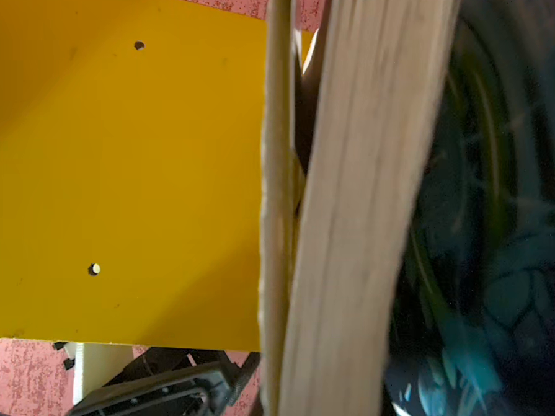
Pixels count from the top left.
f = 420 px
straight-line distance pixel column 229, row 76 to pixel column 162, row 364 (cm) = 17.7
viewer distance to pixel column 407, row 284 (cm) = 14.6
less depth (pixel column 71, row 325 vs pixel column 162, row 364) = pixel column 71, row 325
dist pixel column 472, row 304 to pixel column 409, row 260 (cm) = 3.5
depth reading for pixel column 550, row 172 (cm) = 8.8
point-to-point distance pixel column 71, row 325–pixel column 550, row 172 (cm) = 24.5
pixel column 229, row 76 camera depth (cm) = 27.2
